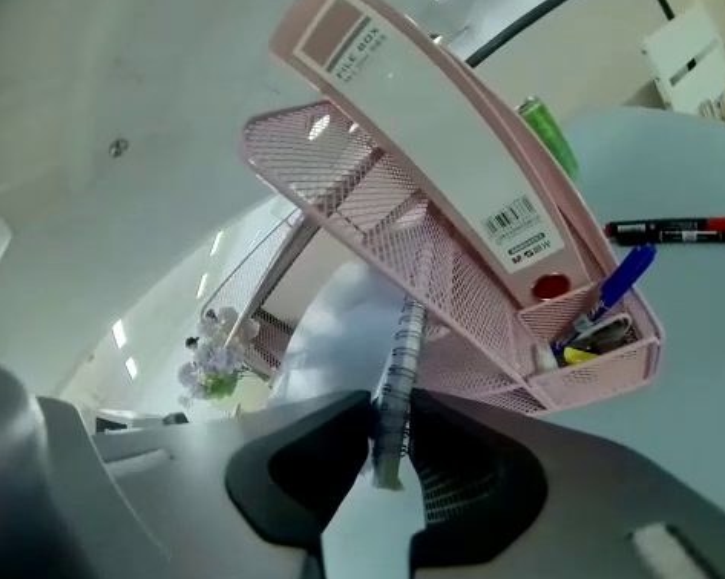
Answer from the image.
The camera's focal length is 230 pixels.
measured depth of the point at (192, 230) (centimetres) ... 284.7
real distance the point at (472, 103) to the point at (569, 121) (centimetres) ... 57.3
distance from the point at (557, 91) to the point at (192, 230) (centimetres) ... 381.6
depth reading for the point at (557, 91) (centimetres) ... 30.6
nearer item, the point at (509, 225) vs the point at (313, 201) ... point at (313, 201)
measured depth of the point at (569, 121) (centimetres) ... 32.8
